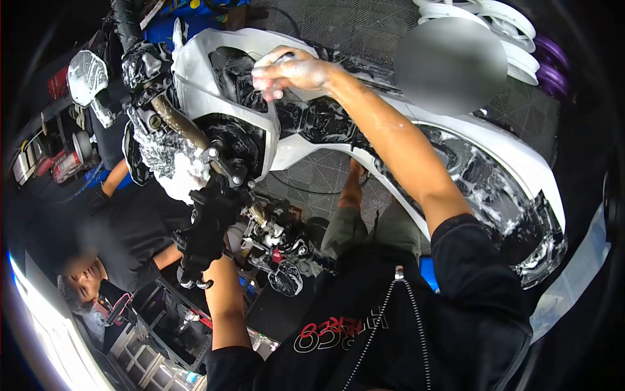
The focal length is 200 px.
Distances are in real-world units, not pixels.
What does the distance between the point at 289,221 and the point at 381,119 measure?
0.803 feet

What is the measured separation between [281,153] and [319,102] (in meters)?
0.22

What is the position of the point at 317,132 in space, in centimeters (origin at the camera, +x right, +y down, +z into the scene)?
(1.2, -20.3, 62.7)

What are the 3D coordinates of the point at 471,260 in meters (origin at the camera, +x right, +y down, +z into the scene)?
(0.179, 0.073, 0.166)

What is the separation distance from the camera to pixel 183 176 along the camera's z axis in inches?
10.64

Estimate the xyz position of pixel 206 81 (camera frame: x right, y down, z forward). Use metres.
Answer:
(-0.185, -0.198, 0.269)

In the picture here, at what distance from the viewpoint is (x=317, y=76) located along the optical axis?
250 mm

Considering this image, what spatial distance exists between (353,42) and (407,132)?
41.49 inches

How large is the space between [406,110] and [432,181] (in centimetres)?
37.6

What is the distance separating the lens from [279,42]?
446 mm

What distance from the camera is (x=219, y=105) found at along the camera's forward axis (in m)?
0.28

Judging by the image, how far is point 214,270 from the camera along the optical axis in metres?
0.34

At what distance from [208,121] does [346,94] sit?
280 mm

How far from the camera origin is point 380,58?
92.3cm

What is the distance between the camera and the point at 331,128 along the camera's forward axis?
0.62 meters

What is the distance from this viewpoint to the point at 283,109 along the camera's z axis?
0.56m

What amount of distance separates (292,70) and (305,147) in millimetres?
438

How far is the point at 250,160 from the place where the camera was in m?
0.34
